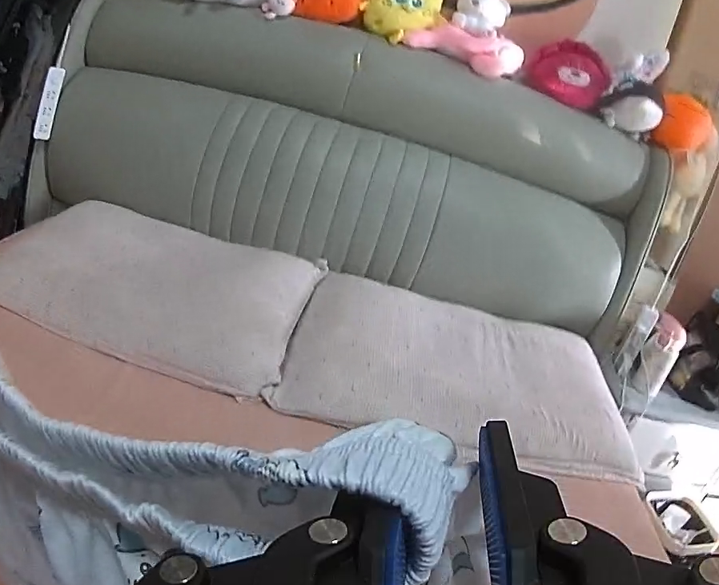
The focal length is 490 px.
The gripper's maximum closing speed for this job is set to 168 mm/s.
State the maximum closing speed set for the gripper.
168 mm/s
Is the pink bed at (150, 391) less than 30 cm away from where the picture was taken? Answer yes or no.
No
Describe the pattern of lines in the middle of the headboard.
The middle of the headboard has a series of roughly parallel vertical seams.
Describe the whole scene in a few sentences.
A bed with a padded grey-green headboard holds two pale pillows on a pinkish sheet, with a row of colourful plush toys along the top of the headboard. In the foreground, a black and blue gripper is at a light blue fabric item with a gathered edge. Assorted items, including a pink and white bottle-like object, sit to the right of the bed.
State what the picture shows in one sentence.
The picture shows a gripper at a light blue gathered fabric over a bed with two pillows and plush toys along its headboard.
